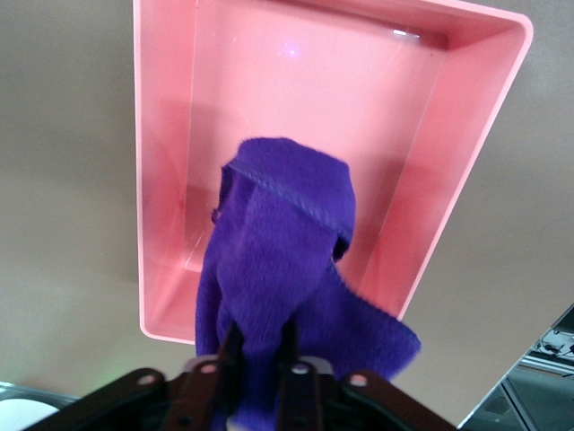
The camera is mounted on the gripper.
- Of the two, point (348, 101) and point (354, 284), which is closest to the camera?
Options: point (348, 101) | point (354, 284)
- point (348, 101)
- How far from the camera would you say point (351, 97) is?
Options: 12.3 cm | 32.4 cm | 7.5 cm | 19.9 cm
- 32.4 cm
- How far is point (385, 126) to point (348, 101)?
Options: 16.5 cm | 6.9 cm | 10.7 cm | 4.4 cm
- 4.4 cm
- Say whether point (385, 126) is located less than 24 cm from the camera that shot this.
Options: No | Yes
- No
- i need the depth for point (374, 45)
Options: 59.7 cm | 30.3 cm
- 30.3 cm
- Looking at this photo, what's the depth of point (319, 126)?
Options: 15.3 cm | 33.6 cm | 73.8 cm | 7.0 cm
- 33.6 cm
- What's the camera depth reading for point (123, 347)?
Options: 49.0 cm | 124.3 cm | 198.0 cm | 78.1 cm
- 49.0 cm
